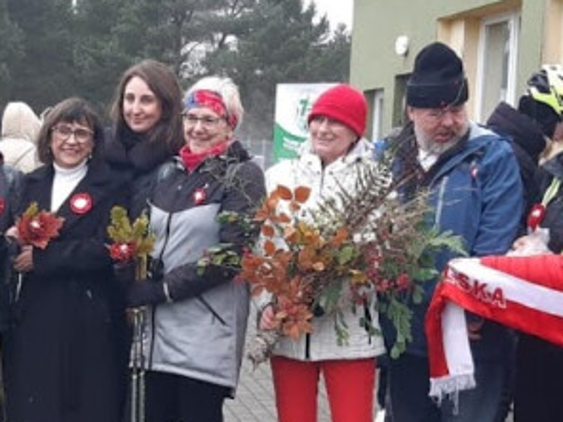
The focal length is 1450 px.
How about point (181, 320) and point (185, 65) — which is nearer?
point (181, 320)

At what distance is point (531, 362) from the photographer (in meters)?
5.95

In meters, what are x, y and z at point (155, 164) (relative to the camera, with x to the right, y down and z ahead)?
(-0.52, -0.19, 5.93)

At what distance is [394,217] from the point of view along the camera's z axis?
5441 mm

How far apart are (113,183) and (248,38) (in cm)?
4797

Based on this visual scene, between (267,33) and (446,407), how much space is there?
4786 centimetres

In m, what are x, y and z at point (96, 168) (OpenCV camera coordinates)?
(-0.76, -0.18, 5.91)

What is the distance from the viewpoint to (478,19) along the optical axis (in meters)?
16.3

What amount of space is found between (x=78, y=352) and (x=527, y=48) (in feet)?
29.3

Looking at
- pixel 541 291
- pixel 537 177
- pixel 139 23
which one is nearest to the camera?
pixel 541 291

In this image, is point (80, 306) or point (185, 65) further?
point (185, 65)

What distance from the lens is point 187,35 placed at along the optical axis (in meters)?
54.1

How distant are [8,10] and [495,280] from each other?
48.0 metres

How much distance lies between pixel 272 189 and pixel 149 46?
46.8 m

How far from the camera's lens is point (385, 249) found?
213 inches

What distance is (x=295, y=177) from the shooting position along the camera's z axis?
5806 millimetres

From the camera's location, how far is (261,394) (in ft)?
35.0

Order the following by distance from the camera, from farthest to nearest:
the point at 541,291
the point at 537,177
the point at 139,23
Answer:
1. the point at 139,23
2. the point at 537,177
3. the point at 541,291

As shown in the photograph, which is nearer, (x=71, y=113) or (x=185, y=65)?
(x=71, y=113)

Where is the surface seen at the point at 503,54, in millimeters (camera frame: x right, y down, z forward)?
(2323, -1660, 16070)

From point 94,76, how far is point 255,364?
45.6 m

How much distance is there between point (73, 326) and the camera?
5.84 metres

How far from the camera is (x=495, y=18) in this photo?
16.0 meters
